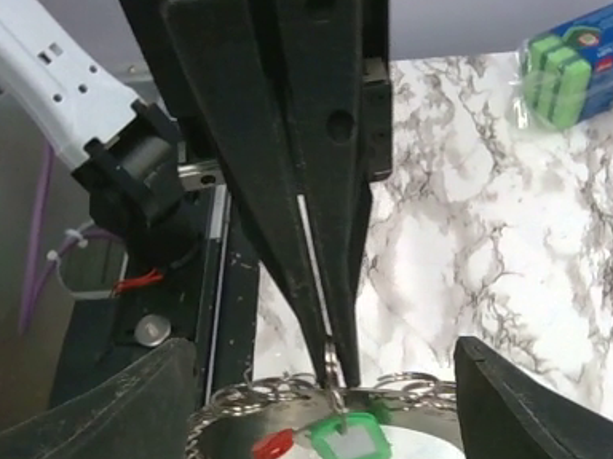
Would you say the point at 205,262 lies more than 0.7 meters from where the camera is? nope
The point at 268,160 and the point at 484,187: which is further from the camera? the point at 484,187
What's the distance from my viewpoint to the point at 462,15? 0.712 meters
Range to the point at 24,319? 0.556 meters
